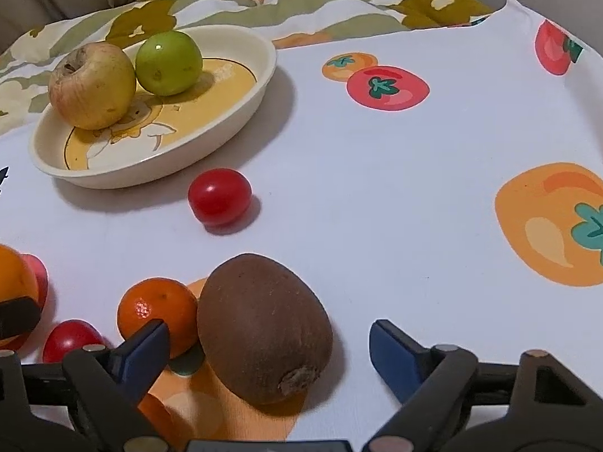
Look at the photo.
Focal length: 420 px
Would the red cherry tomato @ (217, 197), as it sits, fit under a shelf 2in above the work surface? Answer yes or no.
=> yes
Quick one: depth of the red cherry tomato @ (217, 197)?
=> 8.5in
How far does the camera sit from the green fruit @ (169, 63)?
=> 11.6in
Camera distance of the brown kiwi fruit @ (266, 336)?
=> 5.0in
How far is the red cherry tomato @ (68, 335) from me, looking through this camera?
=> 6.7in
